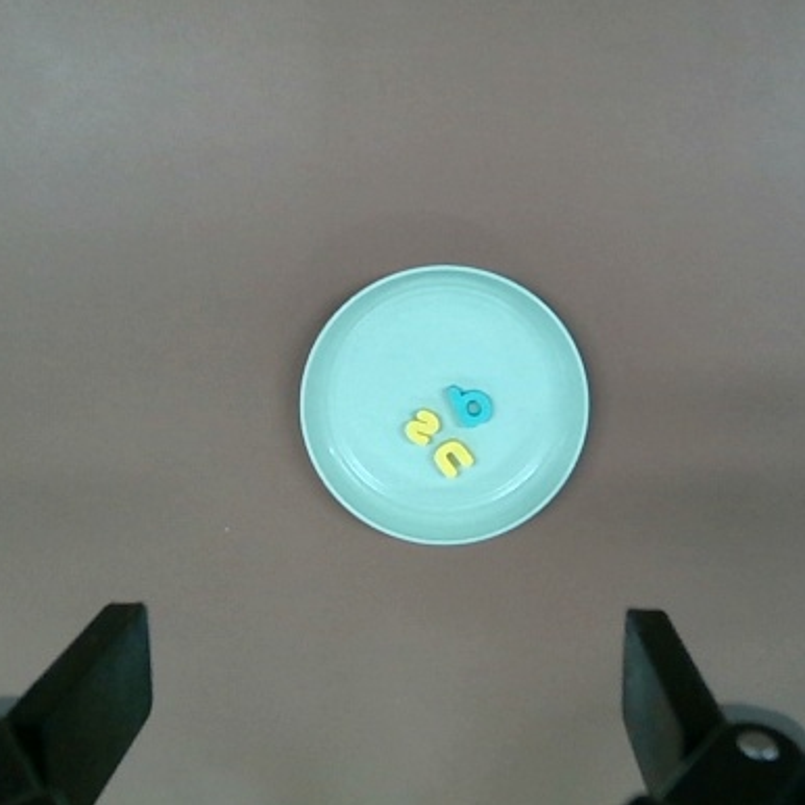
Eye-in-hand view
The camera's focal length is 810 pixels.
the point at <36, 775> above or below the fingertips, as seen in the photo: Below.
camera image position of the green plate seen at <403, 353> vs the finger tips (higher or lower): Higher.
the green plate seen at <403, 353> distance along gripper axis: 40.7 cm.
